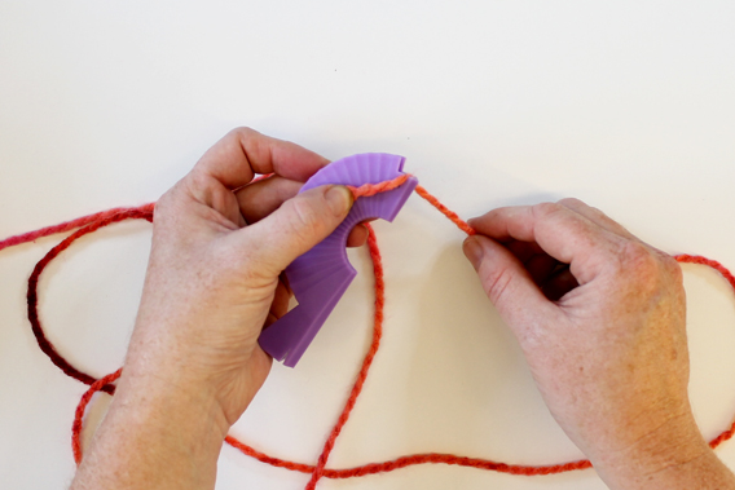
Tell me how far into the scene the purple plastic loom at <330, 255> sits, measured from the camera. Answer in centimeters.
28.6 cm

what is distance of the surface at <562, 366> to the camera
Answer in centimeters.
28.1 cm

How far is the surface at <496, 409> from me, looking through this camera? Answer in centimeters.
32.9 cm

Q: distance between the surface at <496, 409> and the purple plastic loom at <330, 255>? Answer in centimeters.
10.7 cm

